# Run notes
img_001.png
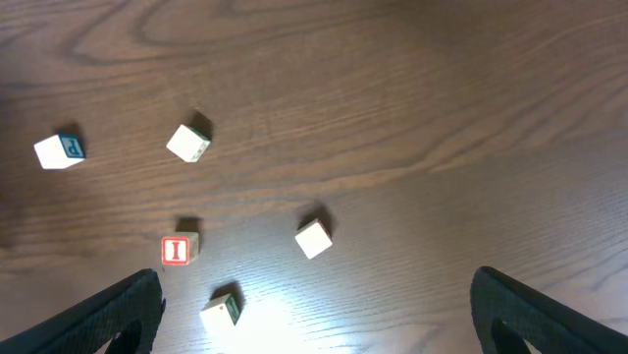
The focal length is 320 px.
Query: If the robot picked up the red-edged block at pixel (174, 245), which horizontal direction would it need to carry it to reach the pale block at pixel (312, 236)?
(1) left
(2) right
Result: 2
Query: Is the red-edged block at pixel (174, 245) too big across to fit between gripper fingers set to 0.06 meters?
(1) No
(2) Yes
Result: 1
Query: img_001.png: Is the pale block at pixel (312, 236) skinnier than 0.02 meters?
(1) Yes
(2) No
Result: 2
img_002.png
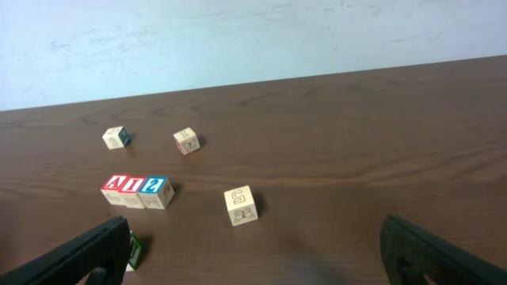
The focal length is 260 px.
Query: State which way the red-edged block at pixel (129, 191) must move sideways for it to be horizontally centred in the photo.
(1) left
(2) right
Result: 2
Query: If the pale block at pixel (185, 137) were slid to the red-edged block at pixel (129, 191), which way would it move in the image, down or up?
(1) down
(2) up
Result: 1
